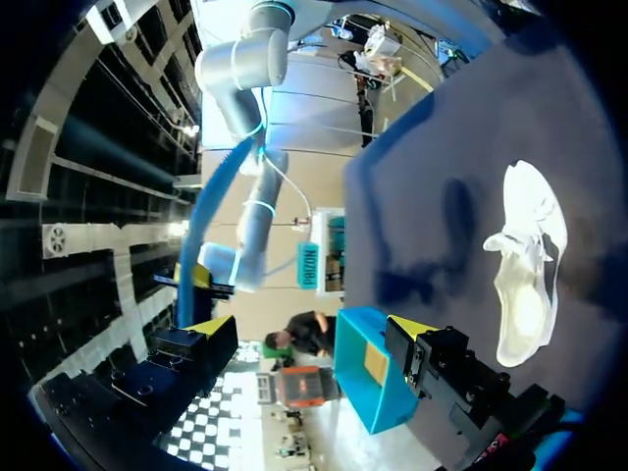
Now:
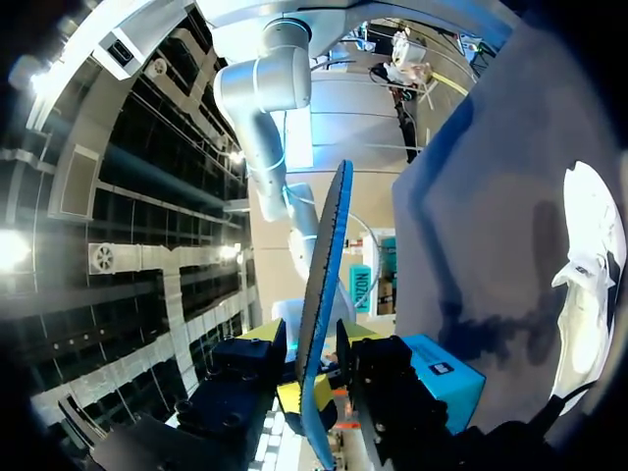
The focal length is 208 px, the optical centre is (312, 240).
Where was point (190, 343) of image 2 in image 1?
[143, 327]
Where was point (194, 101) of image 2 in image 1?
[156, 72]
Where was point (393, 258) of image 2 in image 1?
[341, 237]
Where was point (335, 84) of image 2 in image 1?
[302, 66]
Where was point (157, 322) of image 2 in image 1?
[110, 306]
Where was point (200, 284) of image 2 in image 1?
[150, 263]
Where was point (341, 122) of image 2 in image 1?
[303, 103]
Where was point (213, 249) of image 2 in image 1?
[162, 227]
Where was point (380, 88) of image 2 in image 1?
[345, 75]
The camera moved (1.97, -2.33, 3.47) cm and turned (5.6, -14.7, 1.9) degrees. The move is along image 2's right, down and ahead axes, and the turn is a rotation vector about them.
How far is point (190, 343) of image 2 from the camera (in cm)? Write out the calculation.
Match in image 1: (143, 327)
Lens distortion: too large to triangulate
Estimated depth: about 471.8 cm
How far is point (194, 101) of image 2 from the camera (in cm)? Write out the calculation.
Match in image 1: (156, 72)
Lens distortion: too large to triangulate
Estimated depth: about 418.0 cm
